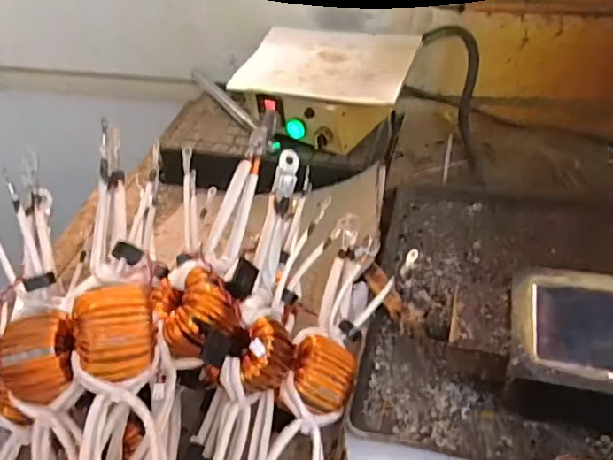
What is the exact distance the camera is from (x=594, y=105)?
93.6cm

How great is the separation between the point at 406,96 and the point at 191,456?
70.7 centimetres

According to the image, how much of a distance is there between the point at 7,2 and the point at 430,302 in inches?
40.39

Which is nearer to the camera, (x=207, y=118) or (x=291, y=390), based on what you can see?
(x=291, y=390)

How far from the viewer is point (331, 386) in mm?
568

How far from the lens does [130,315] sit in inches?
18.86

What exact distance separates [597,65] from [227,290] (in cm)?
72.7

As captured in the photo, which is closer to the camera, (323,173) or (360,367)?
(360,367)

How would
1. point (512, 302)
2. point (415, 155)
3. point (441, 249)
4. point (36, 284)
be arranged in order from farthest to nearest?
point (415, 155) > point (441, 249) > point (512, 302) > point (36, 284)

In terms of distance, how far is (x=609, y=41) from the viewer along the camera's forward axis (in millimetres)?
865

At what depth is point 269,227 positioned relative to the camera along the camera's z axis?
60.9 centimetres

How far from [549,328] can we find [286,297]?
0.261m

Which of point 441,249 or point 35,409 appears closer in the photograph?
point 35,409

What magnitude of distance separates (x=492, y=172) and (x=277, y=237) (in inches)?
16.24

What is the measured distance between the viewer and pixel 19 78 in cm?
114.7

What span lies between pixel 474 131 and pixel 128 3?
0.697 meters

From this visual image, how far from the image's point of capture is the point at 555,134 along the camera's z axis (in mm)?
965

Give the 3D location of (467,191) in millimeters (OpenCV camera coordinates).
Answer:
(234, -56, 824)

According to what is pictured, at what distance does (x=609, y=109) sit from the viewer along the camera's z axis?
3.052 ft

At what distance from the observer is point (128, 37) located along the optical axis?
1.133 metres

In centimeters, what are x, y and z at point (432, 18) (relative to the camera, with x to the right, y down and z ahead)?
(20.3, -34.1, 90.8)

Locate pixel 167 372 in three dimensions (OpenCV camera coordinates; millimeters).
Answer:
(-125, 129, 510)

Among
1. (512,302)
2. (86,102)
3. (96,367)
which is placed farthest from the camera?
(86,102)
